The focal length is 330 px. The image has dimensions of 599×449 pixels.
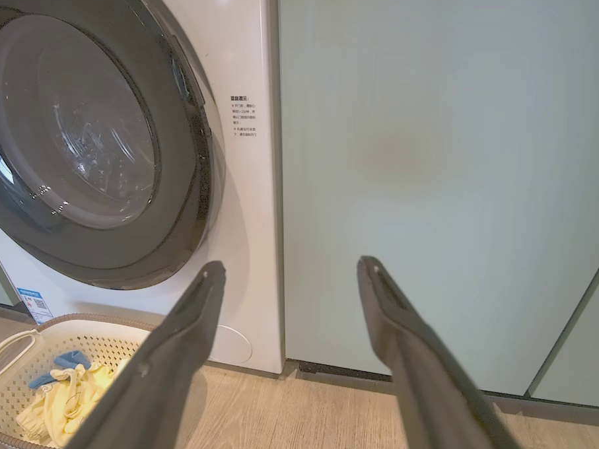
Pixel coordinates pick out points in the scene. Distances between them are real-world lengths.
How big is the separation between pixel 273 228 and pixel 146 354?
0.39 meters

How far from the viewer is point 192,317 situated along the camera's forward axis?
0.262 feet

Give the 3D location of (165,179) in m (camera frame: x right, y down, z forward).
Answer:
(-0.176, -0.058, 0.421)

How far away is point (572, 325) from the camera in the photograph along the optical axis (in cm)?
45.5

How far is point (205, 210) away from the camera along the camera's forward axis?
16.24 inches

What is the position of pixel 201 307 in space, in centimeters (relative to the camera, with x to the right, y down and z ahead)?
(-2.6, 2.2, 8.4)

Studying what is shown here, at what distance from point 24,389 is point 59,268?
223mm

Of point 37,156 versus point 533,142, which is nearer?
point 533,142

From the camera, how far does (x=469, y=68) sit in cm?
32.8

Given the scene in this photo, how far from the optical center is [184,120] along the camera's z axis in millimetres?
367

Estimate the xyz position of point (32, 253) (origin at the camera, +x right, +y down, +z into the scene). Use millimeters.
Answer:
(-456, 49, 533)

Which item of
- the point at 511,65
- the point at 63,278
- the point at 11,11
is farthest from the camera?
the point at 63,278

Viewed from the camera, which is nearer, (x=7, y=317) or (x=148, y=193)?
(x=148, y=193)

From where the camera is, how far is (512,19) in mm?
303

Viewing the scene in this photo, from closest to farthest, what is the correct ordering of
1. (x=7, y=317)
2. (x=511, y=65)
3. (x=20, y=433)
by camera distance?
(x=511, y=65) < (x=20, y=433) < (x=7, y=317)

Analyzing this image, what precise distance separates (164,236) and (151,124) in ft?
0.50

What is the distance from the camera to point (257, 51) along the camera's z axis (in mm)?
350

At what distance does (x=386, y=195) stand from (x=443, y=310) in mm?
206

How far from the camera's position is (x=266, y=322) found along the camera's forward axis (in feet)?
1.83

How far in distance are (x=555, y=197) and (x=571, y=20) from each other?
18.5 cm

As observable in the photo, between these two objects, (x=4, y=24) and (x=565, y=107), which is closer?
(x=565, y=107)

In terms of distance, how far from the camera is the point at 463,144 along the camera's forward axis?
36.4 cm

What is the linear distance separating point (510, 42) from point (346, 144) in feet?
0.61
